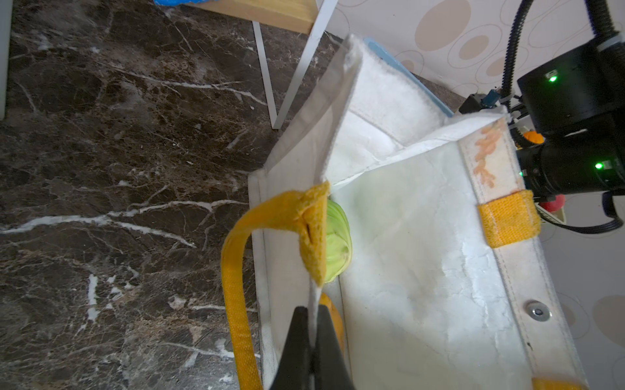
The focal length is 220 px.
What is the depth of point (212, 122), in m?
0.30
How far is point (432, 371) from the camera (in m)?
0.24
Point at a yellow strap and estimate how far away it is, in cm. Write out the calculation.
Location: (511, 220)
Opposite edges: (503, 197), (516, 241)
Size in the image = √((516 − 503)² + (241 − 197)²) = 46 px
True size ≈ 3.7 cm
Depth = focal length × true size / size in the image = 220 × 3.7 / 46 = 17.7 cm
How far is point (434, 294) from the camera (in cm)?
23.4
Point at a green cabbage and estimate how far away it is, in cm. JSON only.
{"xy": [337, 229], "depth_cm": 24.7}
